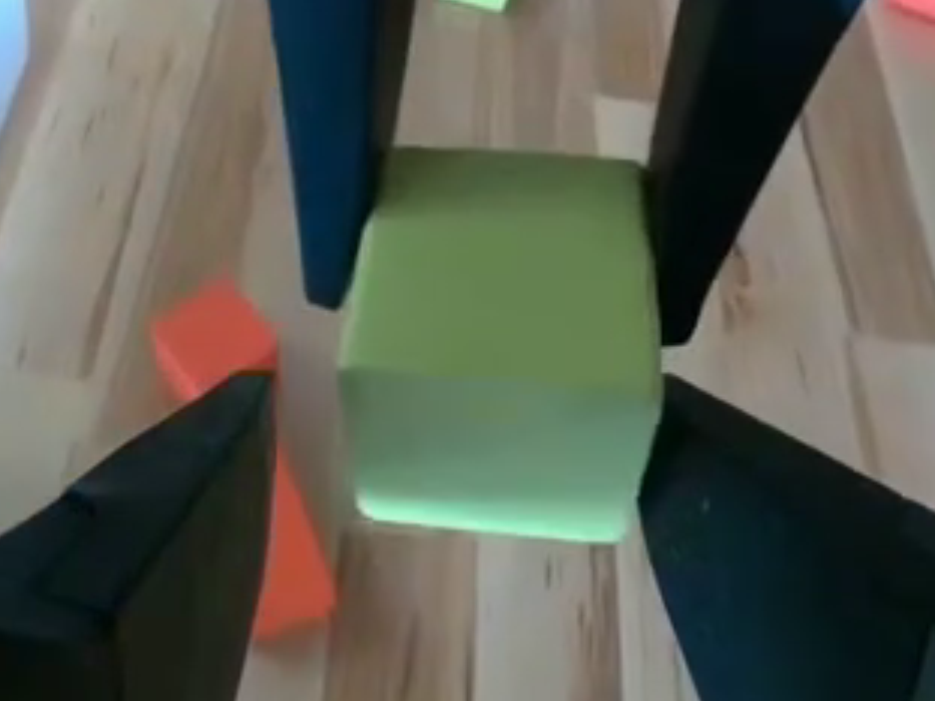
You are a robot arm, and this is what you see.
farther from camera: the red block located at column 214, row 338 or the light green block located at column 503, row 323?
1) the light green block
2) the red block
2

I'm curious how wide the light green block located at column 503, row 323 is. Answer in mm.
28 mm.

